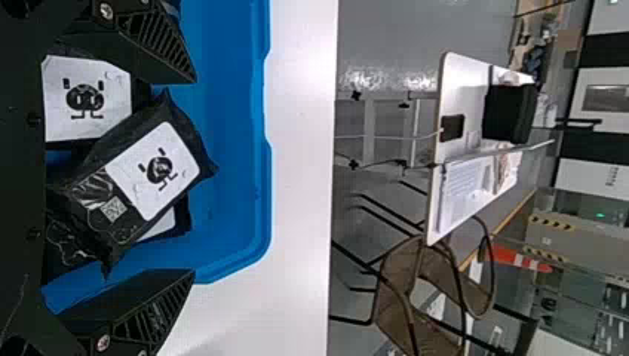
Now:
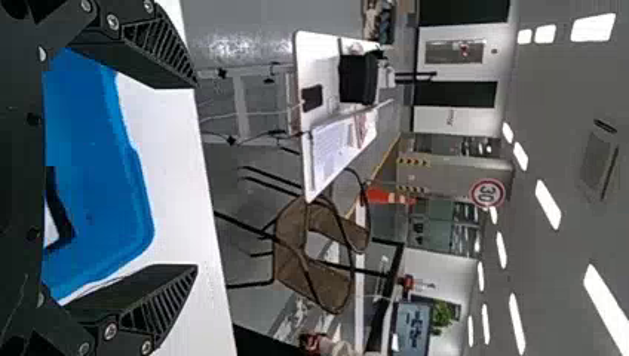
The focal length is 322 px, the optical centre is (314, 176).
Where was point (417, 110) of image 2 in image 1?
[564, 163]
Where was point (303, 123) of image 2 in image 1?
[437, 154]
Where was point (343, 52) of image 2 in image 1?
[493, 82]
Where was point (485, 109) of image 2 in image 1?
out of view
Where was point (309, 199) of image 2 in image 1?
[430, 241]
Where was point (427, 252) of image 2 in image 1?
[558, 339]
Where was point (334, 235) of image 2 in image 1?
[446, 288]
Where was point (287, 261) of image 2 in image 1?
[389, 305]
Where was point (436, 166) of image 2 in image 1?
[585, 234]
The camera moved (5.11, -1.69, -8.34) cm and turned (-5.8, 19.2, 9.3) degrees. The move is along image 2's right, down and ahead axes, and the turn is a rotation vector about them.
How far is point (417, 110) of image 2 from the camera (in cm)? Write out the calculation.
Same point in image 1: (564, 163)
Lens distortion: small
Without the rotation = (564, 163) rotated by (5.8, -19.2, -9.3) degrees = (418, 109)
Shift in x = 418 - 417 = 1 px, too small to triangulate
Depth by eye ≈ 966.7 cm
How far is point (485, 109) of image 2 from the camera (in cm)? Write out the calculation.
Same point in image 1: out of view, so can't triangulate
Depth by eye ≈ 883.2 cm
